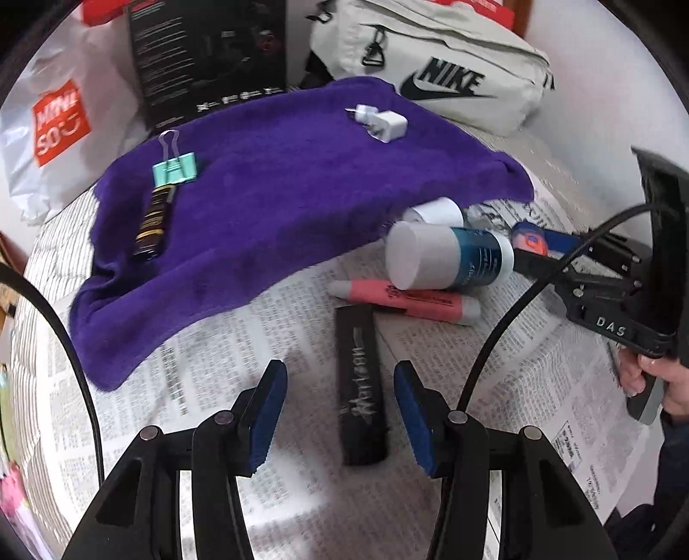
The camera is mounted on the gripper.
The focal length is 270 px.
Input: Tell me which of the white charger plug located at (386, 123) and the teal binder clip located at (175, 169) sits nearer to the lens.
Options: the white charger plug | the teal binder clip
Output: the teal binder clip
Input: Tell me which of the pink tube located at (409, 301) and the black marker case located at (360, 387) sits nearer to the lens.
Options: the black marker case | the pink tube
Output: the black marker case
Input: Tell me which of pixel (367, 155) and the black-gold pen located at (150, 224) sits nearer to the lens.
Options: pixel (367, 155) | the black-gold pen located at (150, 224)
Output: the black-gold pen located at (150, 224)
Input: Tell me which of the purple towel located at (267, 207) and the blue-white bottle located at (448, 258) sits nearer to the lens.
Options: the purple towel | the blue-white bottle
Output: the blue-white bottle
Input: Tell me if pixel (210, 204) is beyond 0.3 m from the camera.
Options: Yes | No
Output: No
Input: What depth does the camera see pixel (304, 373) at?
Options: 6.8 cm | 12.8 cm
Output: 12.8 cm
